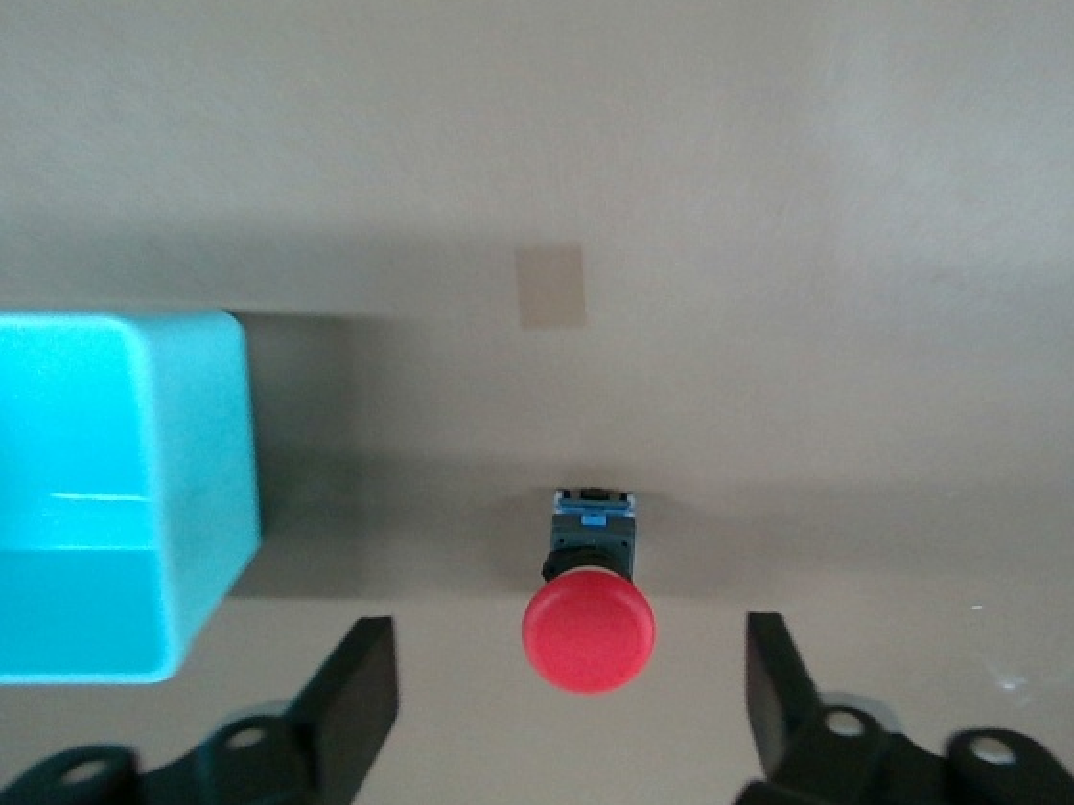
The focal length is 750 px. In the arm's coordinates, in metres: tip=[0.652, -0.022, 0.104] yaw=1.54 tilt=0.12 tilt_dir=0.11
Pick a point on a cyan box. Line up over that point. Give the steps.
Cyan box: at (116, 501)
Where the gripper would land: (586, 467)
Offset right in the picture ≈ -0.176 m
Offset up in the picture ≈ -0.009 m
Picture right, in the arm's axes = (cos(yaw), sin(yaw)) = (cos(1.54), sin(1.54)) = (0.031, 1.000)
Picture up, in the arm's axes = (-sin(yaw), cos(yaw)) = (-1.000, 0.031)
Move = offset right × picture right + offset up × picture up = -0.176 × (0.031, 1.000) + (-0.009) × (-1.000, 0.031) = (0.004, -0.176) m
New position = tip + move = (0.652, -0.022) + (0.004, -0.176) = (0.656, -0.198) m
Distance to move = √(0.004² + (-0.176)²) = 0.176 m
Lined up to begin with (within 0.02 m)? 0.176 ≥ 0.02, so no
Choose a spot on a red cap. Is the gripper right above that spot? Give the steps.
Red cap: at (591, 633)
Where the gripper would land: (586, 467)
Offset right in the picture ≈ 0.003 m
Offset up in the picture ≈ -0.022 m
Picture right, in the arm's axes = (cos(yaw), sin(yaw)) = (cos(1.54), sin(1.54)) = (0.031, 1.000)
Picture up, in the arm's axes = (-sin(yaw), cos(yaw)) = (-1.000, 0.031)
Move = offset right × picture right + offset up × picture up = 0.003 × (0.031, 1.000) + (-0.022) × (-1.000, 0.031) = (0.022, 0.002) m
New position = tip + move = (0.652, -0.022) + (0.022, 0.002) = (0.674, -0.020) m
Distance to move = √(0.022² + 0.002²) = 0.022 m
Lined up (within 0.02 m)? 0.022 ≥ 0.02, so no
